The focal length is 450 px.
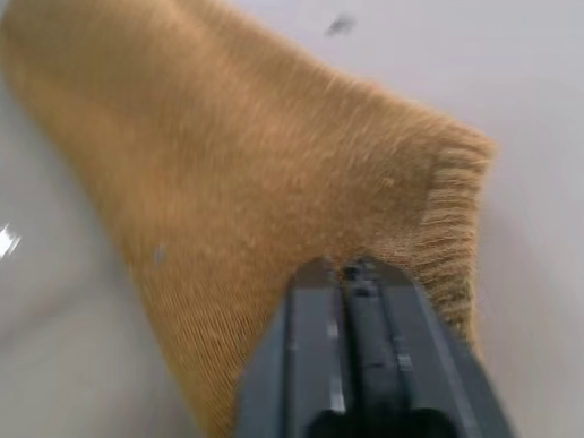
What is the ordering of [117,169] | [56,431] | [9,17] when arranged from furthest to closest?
[9,17]
[117,169]
[56,431]

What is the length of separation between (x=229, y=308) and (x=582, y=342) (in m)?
0.077

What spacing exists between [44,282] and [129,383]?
0.117 ft

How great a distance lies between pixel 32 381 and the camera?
0.101m

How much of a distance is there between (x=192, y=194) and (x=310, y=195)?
30mm

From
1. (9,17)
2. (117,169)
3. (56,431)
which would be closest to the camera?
(56,431)

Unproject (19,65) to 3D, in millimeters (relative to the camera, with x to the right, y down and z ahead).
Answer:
(-87, -49, 143)

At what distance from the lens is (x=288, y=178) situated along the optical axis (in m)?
0.109

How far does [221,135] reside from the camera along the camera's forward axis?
0.116m

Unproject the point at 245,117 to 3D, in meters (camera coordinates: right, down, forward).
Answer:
(-0.012, -0.027, 0.118)

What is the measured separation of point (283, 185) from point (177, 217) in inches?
1.06

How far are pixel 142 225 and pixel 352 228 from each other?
0.167ft

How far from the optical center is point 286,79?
122mm

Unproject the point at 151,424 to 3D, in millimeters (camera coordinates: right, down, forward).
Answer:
(-30, 44, 94)

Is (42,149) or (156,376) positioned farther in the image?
(42,149)

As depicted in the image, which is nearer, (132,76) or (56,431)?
(56,431)

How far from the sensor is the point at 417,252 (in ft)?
0.303

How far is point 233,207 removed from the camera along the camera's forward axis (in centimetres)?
10.8

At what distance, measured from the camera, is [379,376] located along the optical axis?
2.40 inches

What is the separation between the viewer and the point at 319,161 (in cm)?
10.9

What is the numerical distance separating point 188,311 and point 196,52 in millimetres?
76

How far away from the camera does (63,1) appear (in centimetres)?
14.2

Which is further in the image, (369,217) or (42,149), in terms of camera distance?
(42,149)
